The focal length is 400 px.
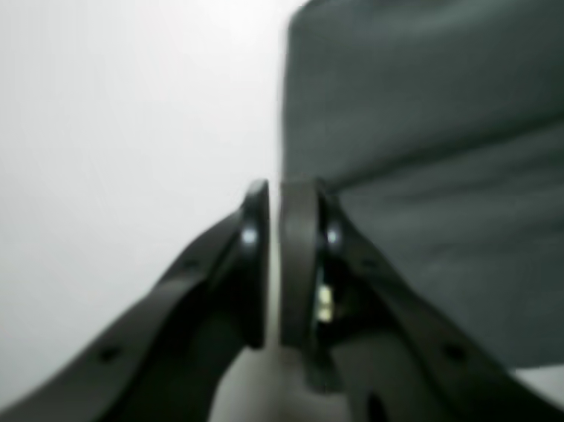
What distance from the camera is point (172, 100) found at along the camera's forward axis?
15.0 centimetres

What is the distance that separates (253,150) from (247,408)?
113 millimetres

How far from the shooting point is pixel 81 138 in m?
0.155

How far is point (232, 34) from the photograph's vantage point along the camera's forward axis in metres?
0.143

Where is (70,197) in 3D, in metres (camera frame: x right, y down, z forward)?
(-0.083, -0.005, 0.160)

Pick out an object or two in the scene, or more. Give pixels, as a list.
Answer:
- T-shirt [508, 144]

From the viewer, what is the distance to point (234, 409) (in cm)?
17.6

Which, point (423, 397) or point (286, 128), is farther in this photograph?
point (286, 128)

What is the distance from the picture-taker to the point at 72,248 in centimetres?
16.4

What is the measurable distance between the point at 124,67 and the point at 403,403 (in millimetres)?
141

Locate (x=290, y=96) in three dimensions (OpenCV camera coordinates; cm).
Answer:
(0.3, -4.0, 14.5)

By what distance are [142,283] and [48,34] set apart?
0.323 ft

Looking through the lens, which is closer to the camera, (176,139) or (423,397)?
(423,397)

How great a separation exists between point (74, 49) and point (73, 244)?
0.074 metres

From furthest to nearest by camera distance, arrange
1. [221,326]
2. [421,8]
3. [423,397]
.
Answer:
[421,8], [221,326], [423,397]

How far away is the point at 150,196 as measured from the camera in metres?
0.158

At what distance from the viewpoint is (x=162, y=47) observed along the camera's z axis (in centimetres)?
14.6

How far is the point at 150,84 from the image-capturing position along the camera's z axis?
0.149m
